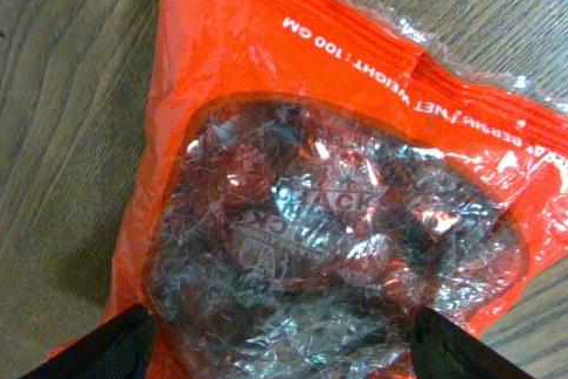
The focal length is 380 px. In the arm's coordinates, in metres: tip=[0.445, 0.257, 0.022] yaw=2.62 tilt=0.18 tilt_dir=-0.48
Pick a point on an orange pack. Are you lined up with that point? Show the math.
Orange pack: at (365, 188)
Going straight down, the gripper lands at: (278, 326)
Offset right in the picture ≈ 0.018 m
Offset up in the picture ≈ 0.038 m
Picture right, in the arm's axes = (cos(yaw), sin(yaw)) = (cos(2.62), sin(2.62)) = (-0.867, 0.498)
Picture up, in the arm's axes = (-sin(yaw), cos(yaw)) = (-0.498, -0.867)
Move = offset right × picture right + offset up × picture up = 0.018 × (-0.867, 0.498) + 0.038 × (-0.498, -0.867) = (-0.035, -0.024) m
Target = tip + move = (0.445, 0.257) + (-0.035, -0.024) = (0.410, 0.233) m
Length of the move = √((-0.035)² + (-0.024)²) = 0.042 m
Lined up (within 0.02 m)? 0.042 ≥ 0.02, so no
